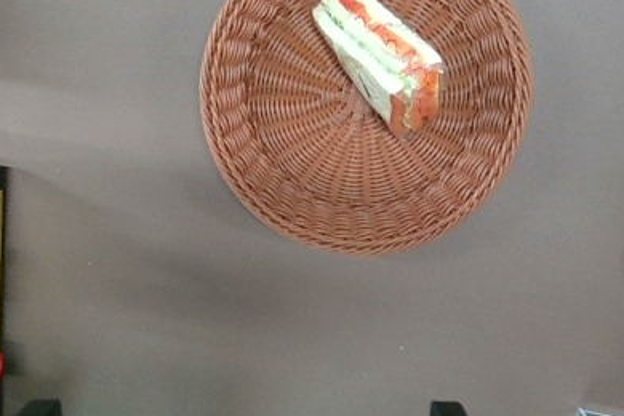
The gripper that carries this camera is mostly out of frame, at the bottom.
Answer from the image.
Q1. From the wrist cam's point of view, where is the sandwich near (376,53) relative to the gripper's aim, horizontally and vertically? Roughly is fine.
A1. Shift 78 mm to the right and 121 mm up.

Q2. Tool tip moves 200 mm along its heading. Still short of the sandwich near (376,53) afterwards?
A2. yes

